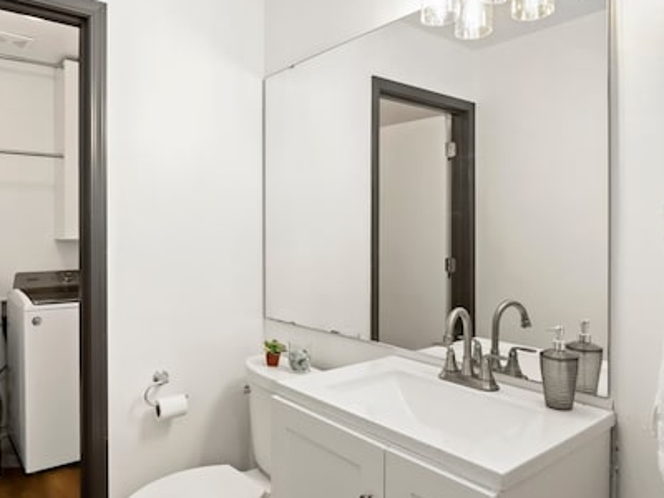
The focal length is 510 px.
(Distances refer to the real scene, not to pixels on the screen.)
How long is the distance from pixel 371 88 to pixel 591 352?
1035 millimetres

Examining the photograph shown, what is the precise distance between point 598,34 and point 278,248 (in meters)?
1.33

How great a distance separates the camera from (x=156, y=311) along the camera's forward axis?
6.11ft

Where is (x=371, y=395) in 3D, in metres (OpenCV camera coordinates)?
(0.10, 0.41, 1.47)

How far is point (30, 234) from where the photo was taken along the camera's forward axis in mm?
3002

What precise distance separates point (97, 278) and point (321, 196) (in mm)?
884

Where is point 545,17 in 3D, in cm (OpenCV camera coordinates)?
(53, -59, 136)

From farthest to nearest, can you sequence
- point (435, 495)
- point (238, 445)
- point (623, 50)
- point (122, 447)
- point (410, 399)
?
point (238, 445), point (122, 447), point (410, 399), point (623, 50), point (435, 495)

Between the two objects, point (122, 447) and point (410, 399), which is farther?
point (122, 447)

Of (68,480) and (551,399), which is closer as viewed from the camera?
(551,399)

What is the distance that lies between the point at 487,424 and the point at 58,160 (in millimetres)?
2893

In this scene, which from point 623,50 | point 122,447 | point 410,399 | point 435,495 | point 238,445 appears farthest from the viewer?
point 238,445

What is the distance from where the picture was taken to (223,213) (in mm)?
2057

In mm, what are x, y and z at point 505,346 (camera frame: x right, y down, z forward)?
(463, 262, 1489)

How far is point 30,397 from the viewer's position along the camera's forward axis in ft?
7.90

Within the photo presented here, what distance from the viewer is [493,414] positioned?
136cm

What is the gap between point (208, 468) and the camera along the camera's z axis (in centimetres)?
186

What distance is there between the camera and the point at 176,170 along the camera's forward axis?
6.22 ft

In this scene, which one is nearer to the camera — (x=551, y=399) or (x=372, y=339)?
(x=551, y=399)

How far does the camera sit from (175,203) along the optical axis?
1.90 meters

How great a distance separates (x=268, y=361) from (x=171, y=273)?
507 millimetres

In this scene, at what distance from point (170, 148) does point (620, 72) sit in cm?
142

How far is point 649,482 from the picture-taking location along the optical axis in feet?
4.03
